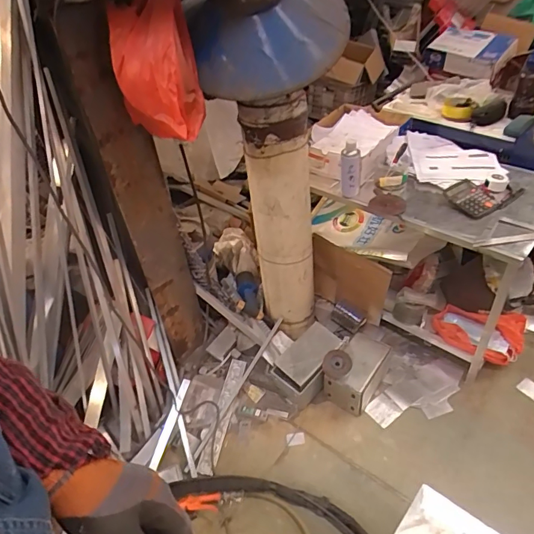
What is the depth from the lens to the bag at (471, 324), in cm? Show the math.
Edge pixels: (432, 328), (524, 339)
True size parallel to the image plane ≈ 33.4 cm
Size in the image = √((524 - 432)² + (339 - 328)²) = 93 px
Focal length ≈ 430 px
Distance = focal length × true size / size in the image = 430 × 33.4 / 93 = 154.4 cm
